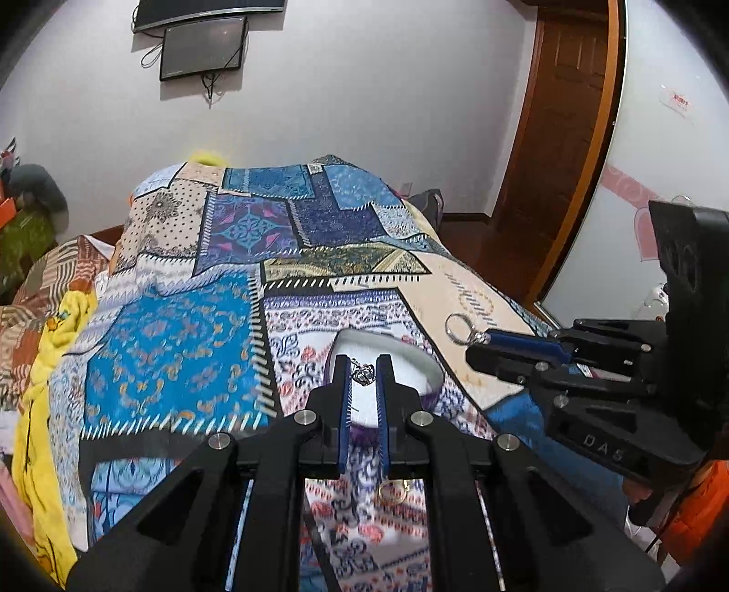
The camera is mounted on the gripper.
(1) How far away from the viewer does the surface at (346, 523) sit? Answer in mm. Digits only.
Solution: 141
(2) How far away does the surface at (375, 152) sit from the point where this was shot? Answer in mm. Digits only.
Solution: 1499
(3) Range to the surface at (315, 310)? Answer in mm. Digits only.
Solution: 300
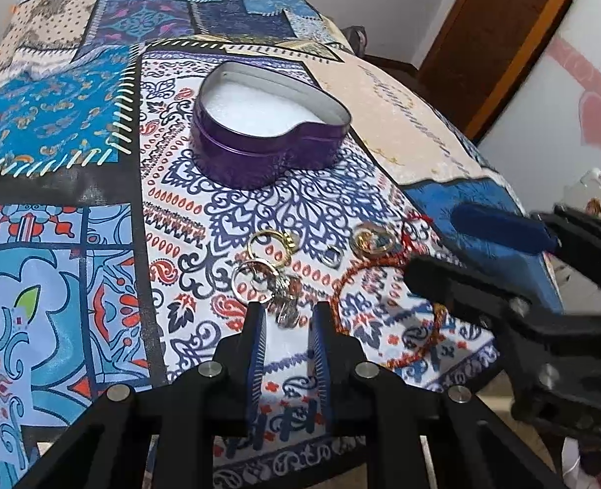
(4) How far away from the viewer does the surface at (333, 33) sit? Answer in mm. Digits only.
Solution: 594
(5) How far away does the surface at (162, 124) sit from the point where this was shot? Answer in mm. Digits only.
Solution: 178
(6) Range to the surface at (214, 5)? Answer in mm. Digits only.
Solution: 501
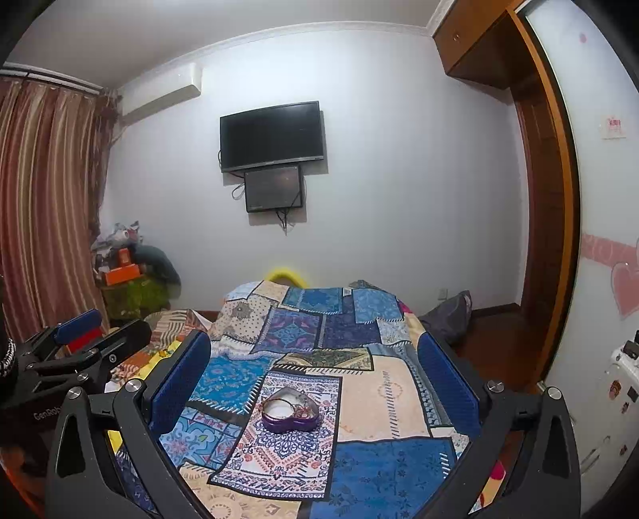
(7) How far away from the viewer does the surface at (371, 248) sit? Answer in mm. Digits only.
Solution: 1706
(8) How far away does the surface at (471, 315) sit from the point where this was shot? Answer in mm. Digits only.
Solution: 1756
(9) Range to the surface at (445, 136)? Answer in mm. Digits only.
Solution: 1466
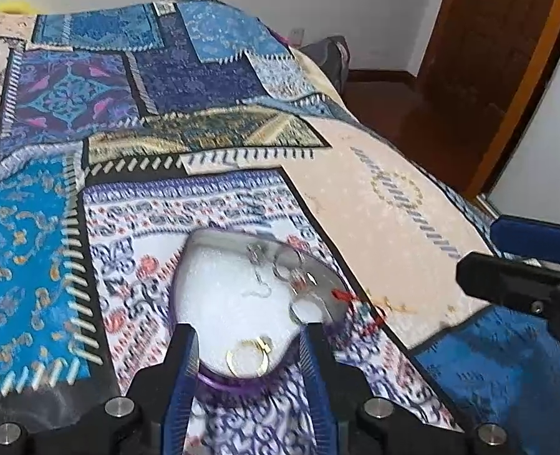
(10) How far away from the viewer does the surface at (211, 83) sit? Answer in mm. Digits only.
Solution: 587
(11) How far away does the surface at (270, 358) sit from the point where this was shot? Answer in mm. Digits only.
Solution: 171
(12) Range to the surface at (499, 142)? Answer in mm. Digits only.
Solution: 1099
